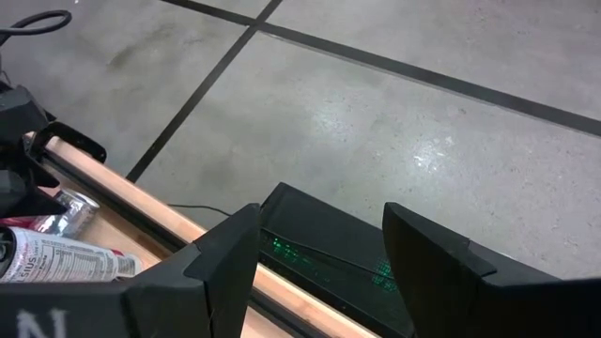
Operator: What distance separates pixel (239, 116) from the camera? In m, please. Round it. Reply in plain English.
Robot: From the viewpoint of this photo, pixel (239, 116) is 1.56 meters away.
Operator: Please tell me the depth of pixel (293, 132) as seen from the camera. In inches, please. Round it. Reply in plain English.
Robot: Pixel (293, 132) lies at roughly 57 inches from the camera.
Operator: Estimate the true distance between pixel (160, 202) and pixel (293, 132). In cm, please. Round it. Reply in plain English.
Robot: Taking depth into account, pixel (160, 202) and pixel (293, 132) are 102 centimeters apart.
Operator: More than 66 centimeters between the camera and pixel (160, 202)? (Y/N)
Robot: N
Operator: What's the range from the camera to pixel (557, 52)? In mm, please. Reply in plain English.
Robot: The z-distance from the camera to pixel (557, 52) is 1359 millimeters.
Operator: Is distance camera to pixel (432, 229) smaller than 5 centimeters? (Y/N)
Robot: N
